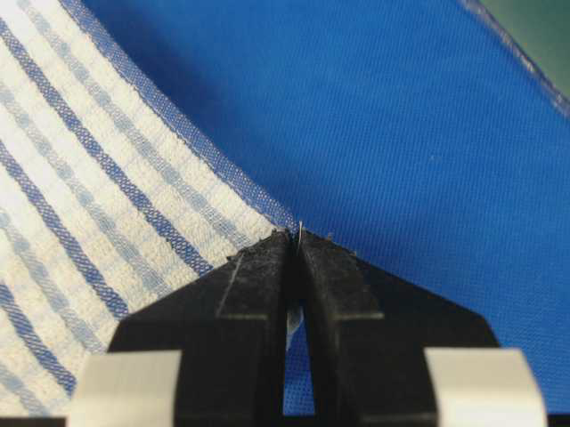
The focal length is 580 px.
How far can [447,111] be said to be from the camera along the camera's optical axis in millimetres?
202

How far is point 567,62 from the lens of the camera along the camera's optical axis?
205 mm

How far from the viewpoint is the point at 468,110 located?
20.1cm

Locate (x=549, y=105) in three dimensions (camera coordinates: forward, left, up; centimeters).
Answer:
(20.2, -9.4, 4.1)

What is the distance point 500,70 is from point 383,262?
8.2 centimetres

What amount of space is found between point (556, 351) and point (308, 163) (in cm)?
9.8

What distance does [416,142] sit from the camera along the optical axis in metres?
0.199

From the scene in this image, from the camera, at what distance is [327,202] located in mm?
195

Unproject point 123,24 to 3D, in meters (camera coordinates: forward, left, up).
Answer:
(0.221, 0.060, 0.075)

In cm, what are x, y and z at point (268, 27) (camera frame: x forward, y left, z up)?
(21.5, 0.5, 7.2)

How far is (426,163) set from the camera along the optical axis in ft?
0.645

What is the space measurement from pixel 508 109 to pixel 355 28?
62mm

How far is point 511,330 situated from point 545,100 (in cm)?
8.3

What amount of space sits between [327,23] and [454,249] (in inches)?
3.75

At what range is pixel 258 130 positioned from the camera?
20.4cm

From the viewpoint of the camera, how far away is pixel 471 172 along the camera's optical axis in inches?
7.67

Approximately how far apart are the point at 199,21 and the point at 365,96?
0.229ft

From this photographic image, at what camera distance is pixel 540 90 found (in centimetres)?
20.4
